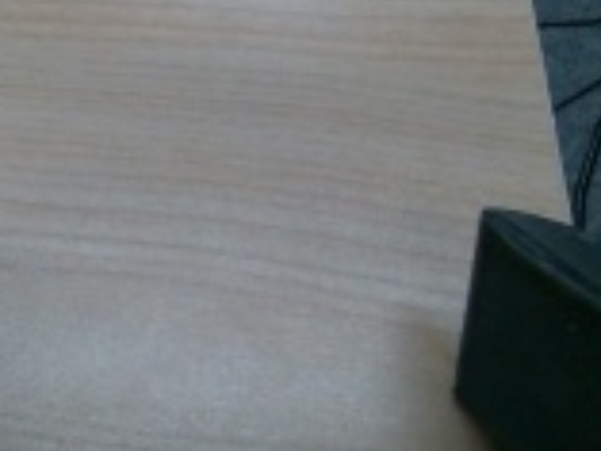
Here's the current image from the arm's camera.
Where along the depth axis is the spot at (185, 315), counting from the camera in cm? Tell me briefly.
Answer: The camera is 11.0 cm from the spot at (185, 315).
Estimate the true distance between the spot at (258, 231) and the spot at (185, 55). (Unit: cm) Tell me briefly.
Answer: Roughly 3.3 cm in a straight line.
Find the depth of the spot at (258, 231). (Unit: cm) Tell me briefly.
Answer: Close to 11.8 cm.
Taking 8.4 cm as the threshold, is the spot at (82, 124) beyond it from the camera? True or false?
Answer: True.
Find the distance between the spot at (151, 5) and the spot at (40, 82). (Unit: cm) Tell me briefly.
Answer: About 2.4 cm apart.
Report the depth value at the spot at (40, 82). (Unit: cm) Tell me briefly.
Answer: Somewhere near 12.4 cm.
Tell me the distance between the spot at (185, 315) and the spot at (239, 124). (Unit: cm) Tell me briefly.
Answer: They're about 3.2 cm apart.
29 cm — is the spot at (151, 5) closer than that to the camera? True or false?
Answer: True.
